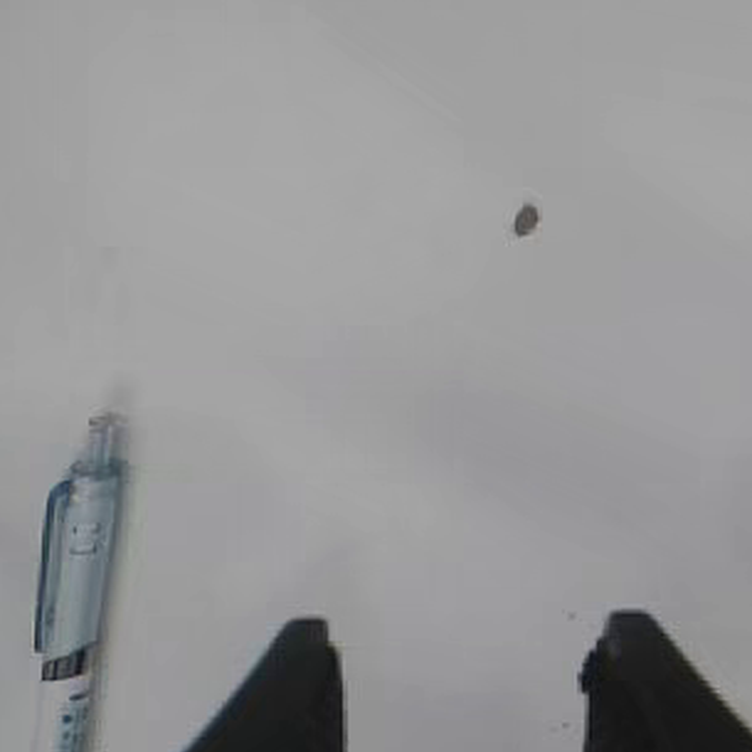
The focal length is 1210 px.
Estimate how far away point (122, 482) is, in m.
0.282
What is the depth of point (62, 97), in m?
0.265
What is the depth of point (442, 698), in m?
0.287
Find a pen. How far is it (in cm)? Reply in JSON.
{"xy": [82, 504], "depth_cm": 27.5}
